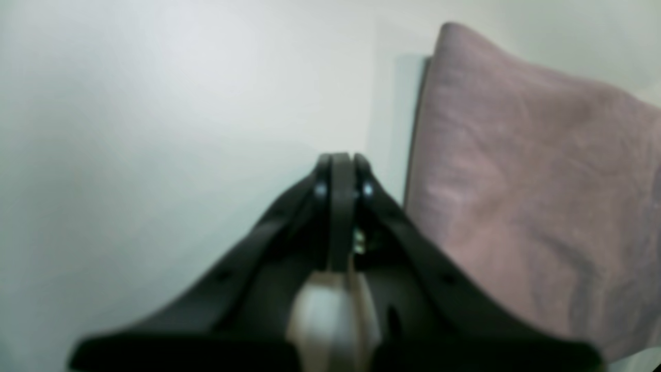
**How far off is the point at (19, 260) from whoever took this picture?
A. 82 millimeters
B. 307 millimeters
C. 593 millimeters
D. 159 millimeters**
A

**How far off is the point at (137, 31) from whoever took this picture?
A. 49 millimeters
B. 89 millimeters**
B

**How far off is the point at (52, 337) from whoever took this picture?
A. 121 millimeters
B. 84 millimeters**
B

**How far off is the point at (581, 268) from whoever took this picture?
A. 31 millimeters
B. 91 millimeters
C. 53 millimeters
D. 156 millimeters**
D

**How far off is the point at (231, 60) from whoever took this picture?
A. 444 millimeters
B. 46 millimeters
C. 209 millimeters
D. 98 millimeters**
D

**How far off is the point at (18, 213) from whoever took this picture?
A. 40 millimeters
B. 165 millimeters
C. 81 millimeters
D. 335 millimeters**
C

